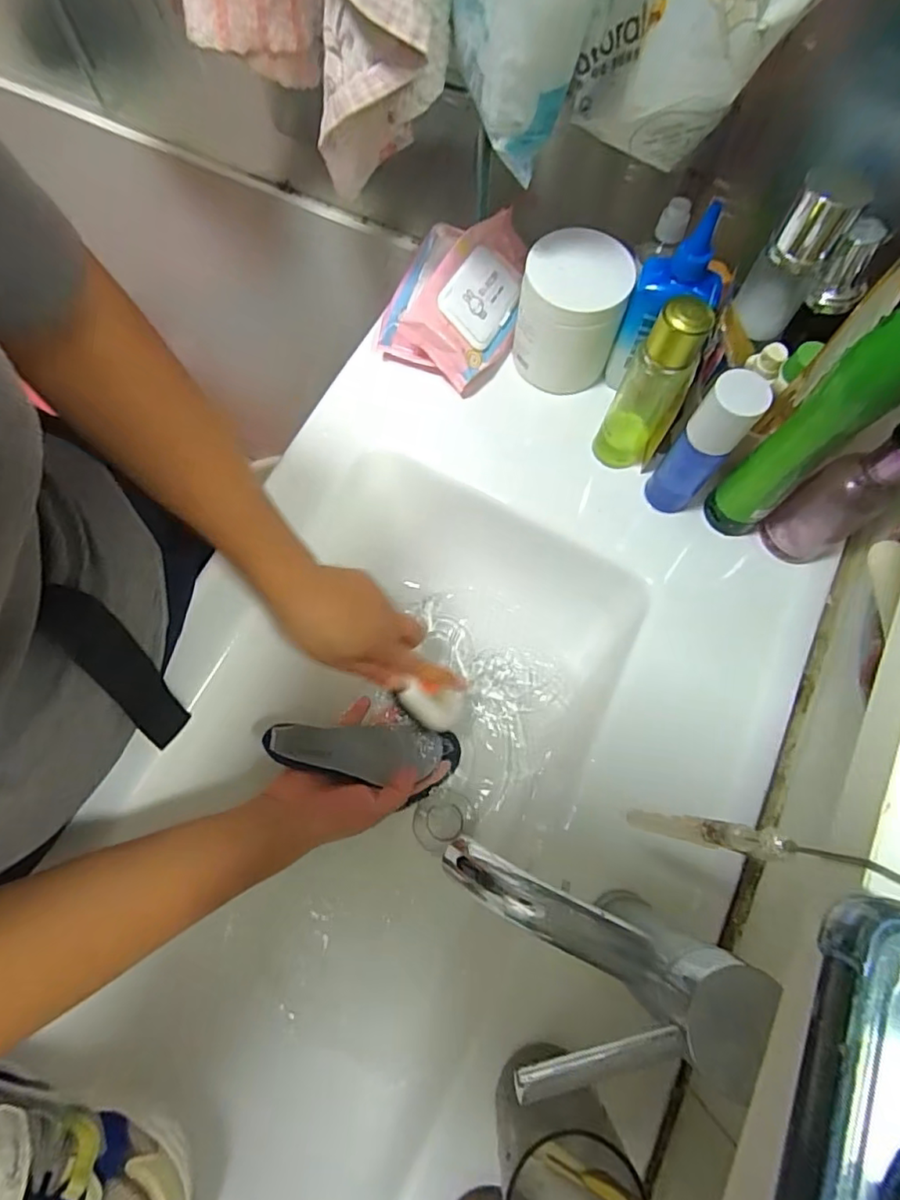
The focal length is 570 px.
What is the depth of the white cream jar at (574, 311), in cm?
50.9
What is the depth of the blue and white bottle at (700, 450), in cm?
44.1
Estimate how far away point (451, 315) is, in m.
0.513
